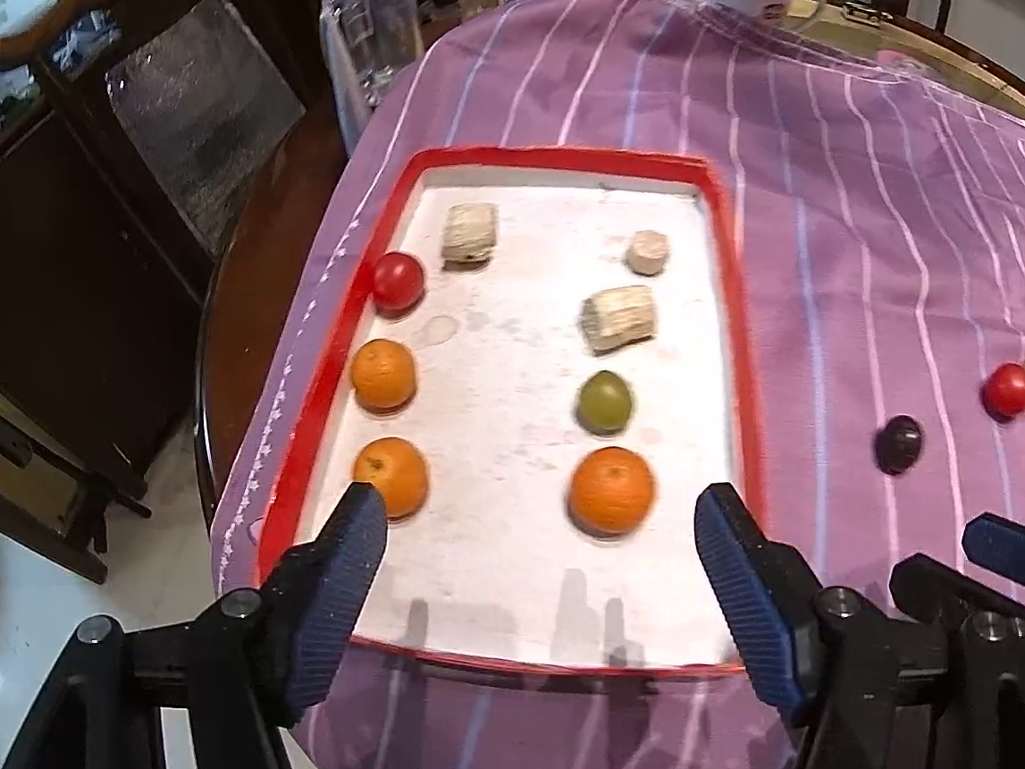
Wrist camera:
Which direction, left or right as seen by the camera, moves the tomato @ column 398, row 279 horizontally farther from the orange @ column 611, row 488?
left

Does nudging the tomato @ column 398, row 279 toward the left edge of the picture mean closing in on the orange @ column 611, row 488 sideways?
no

